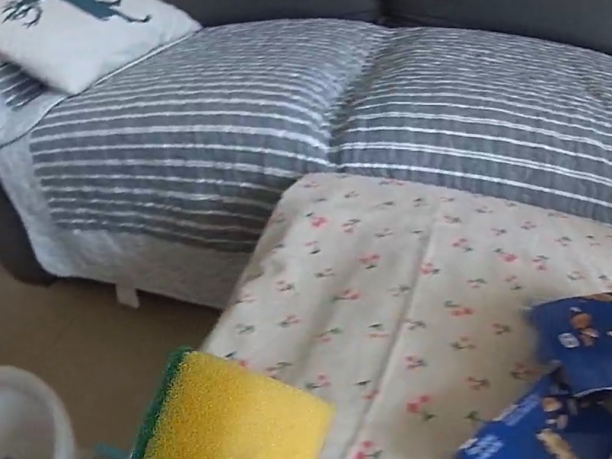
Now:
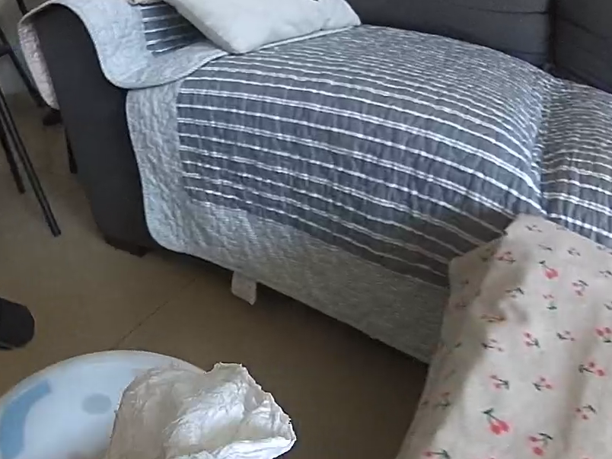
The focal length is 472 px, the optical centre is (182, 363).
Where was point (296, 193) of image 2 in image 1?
[135, 206]
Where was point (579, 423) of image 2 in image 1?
[319, 346]
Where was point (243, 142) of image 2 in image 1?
[85, 174]
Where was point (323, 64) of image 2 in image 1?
[140, 87]
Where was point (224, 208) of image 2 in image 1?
[90, 232]
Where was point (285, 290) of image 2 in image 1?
[156, 290]
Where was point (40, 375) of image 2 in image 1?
out of view
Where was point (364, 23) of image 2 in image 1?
[204, 26]
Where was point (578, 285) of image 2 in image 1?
[348, 224]
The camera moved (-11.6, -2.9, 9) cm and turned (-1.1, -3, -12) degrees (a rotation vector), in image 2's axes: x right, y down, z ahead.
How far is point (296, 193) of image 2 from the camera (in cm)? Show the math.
Match in image 1: (135, 206)
Lens distortion: too large to triangulate
Depth ~ 50.9 cm
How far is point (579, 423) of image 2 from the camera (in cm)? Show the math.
Match in image 1: (319, 346)
Lens distortion: too large to triangulate
Depth ~ 18.8 cm
